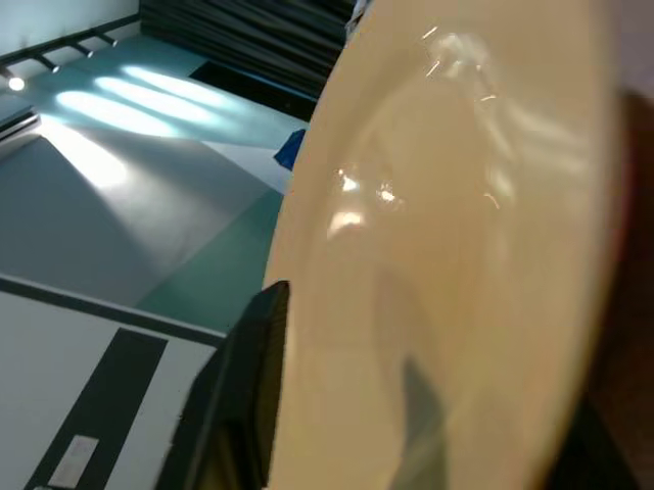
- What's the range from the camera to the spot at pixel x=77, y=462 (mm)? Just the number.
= 1191
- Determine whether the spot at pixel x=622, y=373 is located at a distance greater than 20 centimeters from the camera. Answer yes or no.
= No
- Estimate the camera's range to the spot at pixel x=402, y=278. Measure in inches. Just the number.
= 5.7
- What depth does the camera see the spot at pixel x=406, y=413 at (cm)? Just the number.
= 12.6
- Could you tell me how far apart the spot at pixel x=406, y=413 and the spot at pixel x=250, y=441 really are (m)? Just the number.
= 0.072
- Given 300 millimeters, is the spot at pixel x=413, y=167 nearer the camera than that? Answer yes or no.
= Yes
